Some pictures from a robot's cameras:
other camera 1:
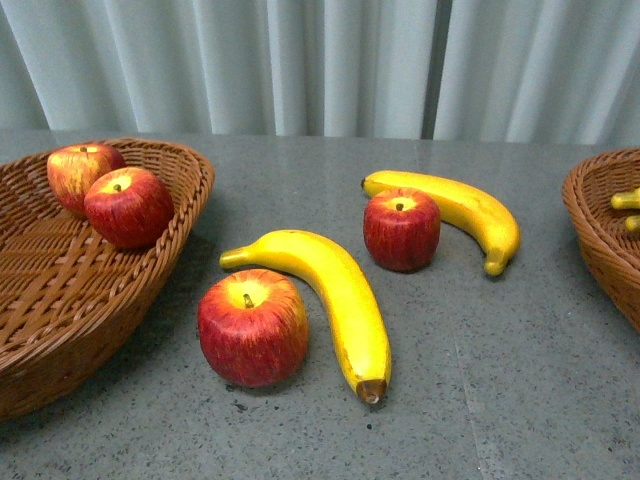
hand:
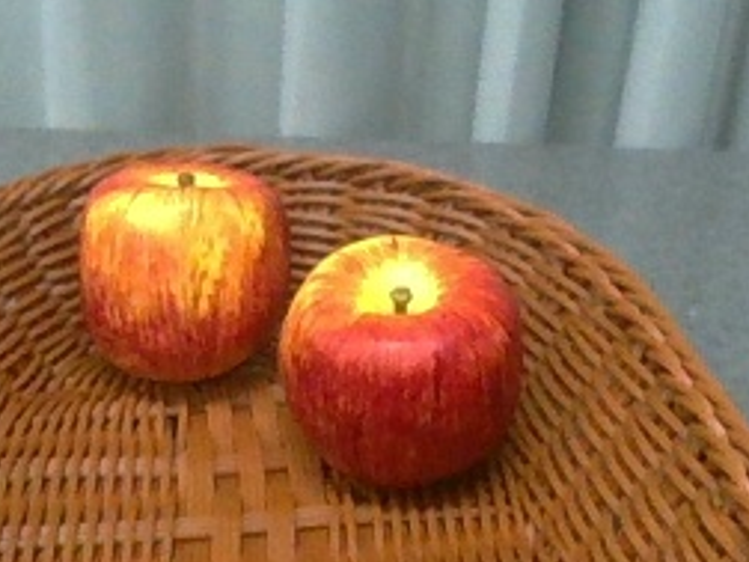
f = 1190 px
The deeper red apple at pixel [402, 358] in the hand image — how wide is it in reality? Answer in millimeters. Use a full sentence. The physical width of the deeper red apple at pixel [402, 358] in the hand image comes out to 69 mm.
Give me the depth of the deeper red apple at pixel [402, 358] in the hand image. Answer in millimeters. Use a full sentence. The distance from the camera to the deeper red apple at pixel [402, 358] in the hand image comes out to 314 mm.
